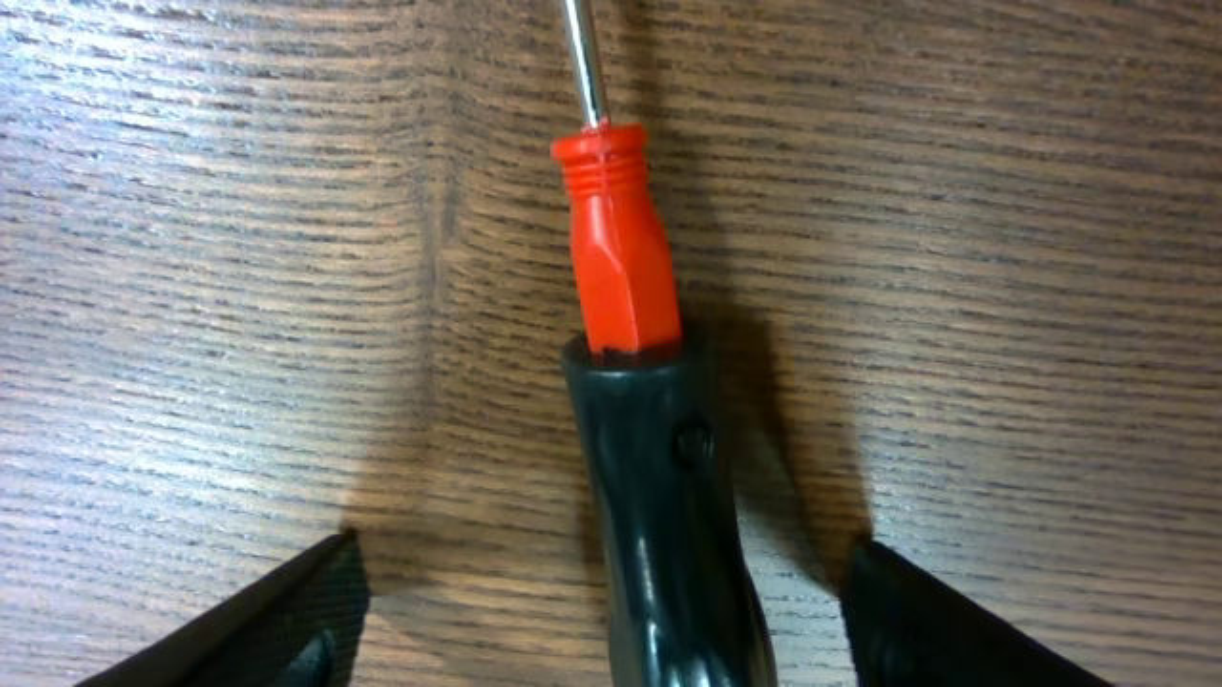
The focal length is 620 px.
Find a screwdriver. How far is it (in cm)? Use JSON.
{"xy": [684, 613], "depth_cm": 7.4}
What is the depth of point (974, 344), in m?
0.08
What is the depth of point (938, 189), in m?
0.08
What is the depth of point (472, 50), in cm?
7.0
